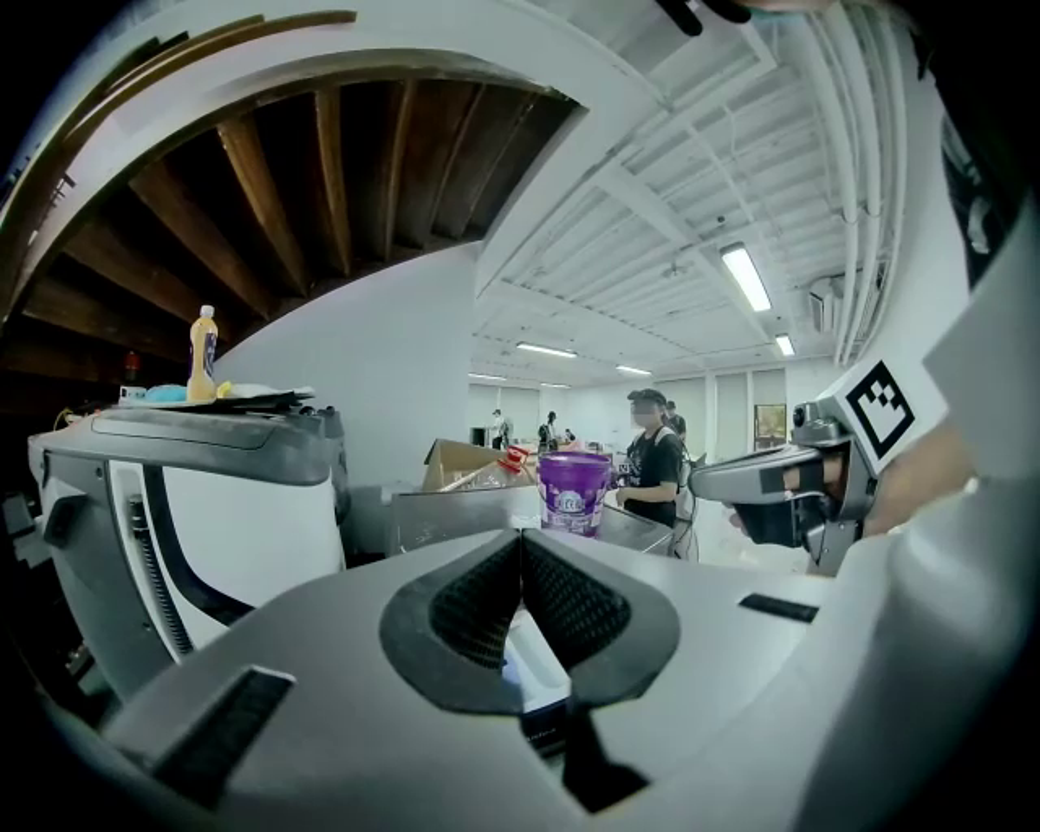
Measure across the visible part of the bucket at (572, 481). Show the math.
Physical size ≈ 12.8 cm
Edges: (541, 494), (603, 494)
Apparent size = 603 − 541 = 62 px
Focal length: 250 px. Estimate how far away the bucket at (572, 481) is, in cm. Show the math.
Distance = focal length × physical size ÷ apparent size = 250 × 12.8 ÷ 62 = 51.6 cm
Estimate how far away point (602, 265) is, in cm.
217.5
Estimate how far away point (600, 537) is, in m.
0.493
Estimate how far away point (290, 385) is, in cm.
113.9
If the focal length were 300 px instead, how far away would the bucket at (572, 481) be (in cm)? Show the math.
Distance = focal length × physical size ÷ apparent size = 300 × 12.8 ÷ 62 = 61.9 cm
